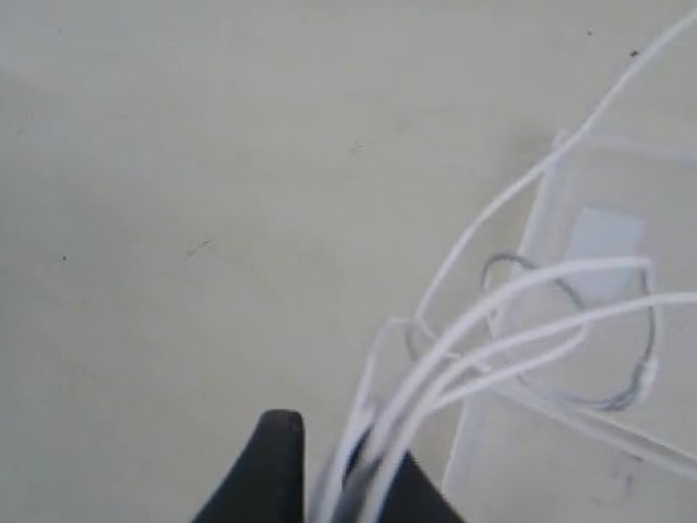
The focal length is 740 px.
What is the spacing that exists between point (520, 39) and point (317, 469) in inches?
9.90

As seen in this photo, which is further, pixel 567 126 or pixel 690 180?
pixel 567 126

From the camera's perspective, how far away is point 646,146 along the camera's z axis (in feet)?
0.863

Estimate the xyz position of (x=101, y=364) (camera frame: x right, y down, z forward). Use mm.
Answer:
(-155, 65, 460)

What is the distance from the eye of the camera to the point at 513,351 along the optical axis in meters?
0.279

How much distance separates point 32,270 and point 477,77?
0.378m

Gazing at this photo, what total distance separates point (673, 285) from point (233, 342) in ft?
0.713

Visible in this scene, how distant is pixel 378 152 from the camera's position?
13.51 inches

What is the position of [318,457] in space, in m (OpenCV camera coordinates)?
(-0.004, 0.026, 0.099)

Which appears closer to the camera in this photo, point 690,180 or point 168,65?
point 690,180

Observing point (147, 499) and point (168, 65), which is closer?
point (147, 499)

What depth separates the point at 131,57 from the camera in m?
0.506

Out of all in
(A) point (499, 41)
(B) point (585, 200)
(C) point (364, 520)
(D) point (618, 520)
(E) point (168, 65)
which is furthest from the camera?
(E) point (168, 65)

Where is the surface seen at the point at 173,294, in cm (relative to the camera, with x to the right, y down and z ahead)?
(-10.2, 1.9, 42.6)

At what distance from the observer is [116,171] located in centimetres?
49.2

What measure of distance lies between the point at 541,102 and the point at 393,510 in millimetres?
237

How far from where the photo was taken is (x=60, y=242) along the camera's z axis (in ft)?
1.713

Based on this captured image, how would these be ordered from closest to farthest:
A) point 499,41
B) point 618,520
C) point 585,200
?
point 618,520 < point 585,200 < point 499,41

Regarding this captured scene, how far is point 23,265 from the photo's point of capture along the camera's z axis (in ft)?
1.814

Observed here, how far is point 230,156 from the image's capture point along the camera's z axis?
1.360 feet

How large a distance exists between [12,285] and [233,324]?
0.261m

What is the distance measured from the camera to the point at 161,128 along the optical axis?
46.5 centimetres

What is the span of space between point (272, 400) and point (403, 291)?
0.296ft
